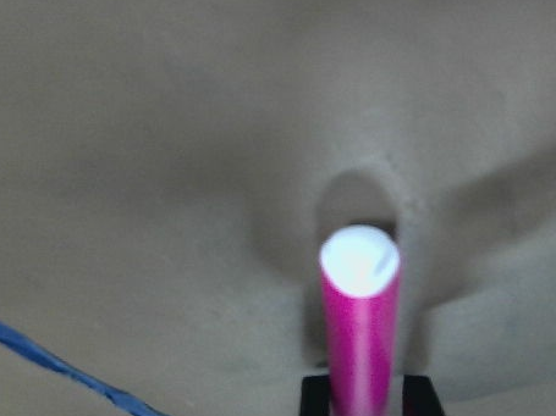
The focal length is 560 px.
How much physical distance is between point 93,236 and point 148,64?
0.046 metres

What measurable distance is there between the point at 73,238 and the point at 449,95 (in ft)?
0.267

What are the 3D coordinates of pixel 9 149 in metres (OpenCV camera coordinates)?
(-0.048, -0.011, 0.106)

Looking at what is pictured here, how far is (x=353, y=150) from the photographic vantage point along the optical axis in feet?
0.322

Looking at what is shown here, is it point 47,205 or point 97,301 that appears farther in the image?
point 97,301

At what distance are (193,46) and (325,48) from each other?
0.020 m

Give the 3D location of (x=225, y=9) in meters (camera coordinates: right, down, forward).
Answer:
(-0.007, -0.029, 0.082)

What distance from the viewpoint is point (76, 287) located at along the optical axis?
0.443 ft

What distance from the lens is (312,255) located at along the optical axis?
119mm

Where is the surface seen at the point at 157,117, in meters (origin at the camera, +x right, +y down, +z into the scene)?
(-0.020, -0.015, 0.097)

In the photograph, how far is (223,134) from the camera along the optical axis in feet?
0.323

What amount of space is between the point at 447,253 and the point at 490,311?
0.025 meters

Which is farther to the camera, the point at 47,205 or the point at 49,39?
the point at 47,205

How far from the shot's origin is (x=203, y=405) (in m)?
0.175

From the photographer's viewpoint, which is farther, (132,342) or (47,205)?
(132,342)

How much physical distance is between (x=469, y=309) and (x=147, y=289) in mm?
75

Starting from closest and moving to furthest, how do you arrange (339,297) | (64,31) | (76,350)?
(64,31)
(339,297)
(76,350)

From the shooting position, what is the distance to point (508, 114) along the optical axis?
89 mm

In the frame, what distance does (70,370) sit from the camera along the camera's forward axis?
0.164 meters

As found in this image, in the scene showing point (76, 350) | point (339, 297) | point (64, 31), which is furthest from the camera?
point (76, 350)

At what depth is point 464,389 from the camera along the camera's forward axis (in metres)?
0.156

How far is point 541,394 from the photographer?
0.505 feet

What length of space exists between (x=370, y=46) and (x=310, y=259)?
0.168 feet
